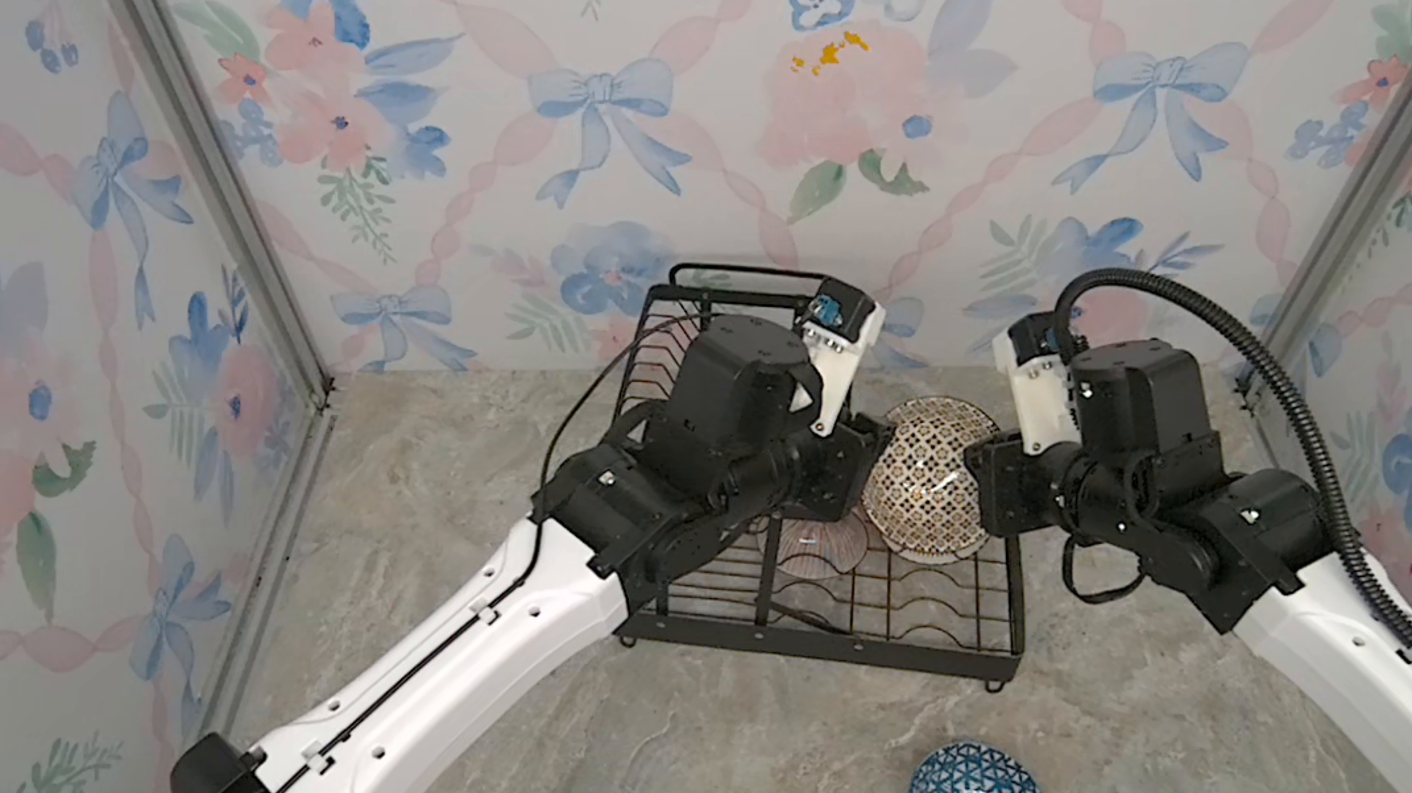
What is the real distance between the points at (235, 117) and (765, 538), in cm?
68.9
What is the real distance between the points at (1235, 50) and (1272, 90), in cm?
6.3
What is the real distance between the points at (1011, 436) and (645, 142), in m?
0.552
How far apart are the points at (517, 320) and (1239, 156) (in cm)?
82.3
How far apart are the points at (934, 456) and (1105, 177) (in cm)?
47.9
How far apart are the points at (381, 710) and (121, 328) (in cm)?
62.6
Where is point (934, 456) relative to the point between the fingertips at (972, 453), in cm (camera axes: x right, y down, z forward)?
-2.9, 0.2, 0.7
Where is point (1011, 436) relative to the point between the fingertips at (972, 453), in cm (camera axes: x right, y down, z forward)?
0.3, -0.9, -9.9
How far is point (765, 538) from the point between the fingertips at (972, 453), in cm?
18.2
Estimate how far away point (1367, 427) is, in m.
1.064
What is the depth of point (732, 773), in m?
0.914
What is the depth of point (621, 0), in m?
0.912
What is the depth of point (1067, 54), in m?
0.950
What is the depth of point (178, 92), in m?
0.933
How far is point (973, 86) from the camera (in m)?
0.977
